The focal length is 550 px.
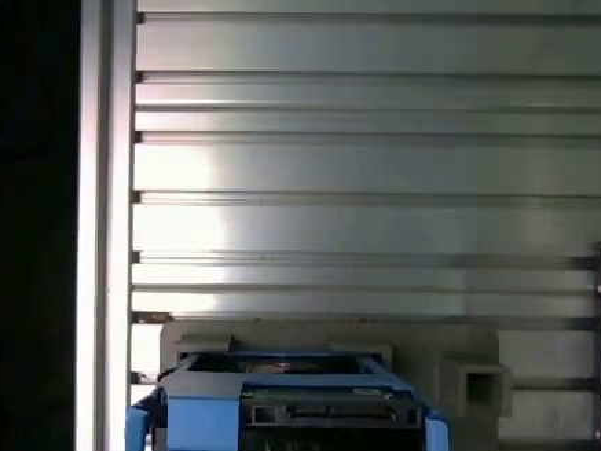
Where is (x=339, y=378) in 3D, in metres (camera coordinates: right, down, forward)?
(0.017, 0.068, 0.239)

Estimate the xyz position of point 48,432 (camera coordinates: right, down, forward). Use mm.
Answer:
(-553, 455, 1127)

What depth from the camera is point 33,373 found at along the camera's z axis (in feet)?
3.71

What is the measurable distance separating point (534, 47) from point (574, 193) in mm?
100

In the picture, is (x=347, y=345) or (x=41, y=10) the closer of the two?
(x=347, y=345)

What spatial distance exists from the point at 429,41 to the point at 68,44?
3.490 ft

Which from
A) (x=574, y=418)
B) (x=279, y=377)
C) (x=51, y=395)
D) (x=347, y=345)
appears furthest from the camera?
(x=51, y=395)

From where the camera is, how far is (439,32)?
0.38m

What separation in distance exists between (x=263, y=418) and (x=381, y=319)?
175mm

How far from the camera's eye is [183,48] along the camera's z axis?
0.36 meters

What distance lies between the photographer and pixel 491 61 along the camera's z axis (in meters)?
0.38

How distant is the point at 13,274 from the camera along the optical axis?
1145mm

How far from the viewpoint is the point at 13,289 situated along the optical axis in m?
1.14

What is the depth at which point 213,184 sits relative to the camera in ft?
1.17

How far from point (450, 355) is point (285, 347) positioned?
0.349 ft

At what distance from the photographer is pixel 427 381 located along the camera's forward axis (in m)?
0.35

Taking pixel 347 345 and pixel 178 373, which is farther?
pixel 347 345

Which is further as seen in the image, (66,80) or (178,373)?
(66,80)

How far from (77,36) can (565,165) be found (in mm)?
1137

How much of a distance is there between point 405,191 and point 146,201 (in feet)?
0.56

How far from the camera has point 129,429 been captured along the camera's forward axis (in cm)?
18.3

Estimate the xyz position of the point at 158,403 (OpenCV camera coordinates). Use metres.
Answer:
(-0.055, 0.069, 0.203)

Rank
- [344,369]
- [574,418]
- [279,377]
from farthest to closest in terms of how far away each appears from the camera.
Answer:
1. [574,418]
2. [344,369]
3. [279,377]
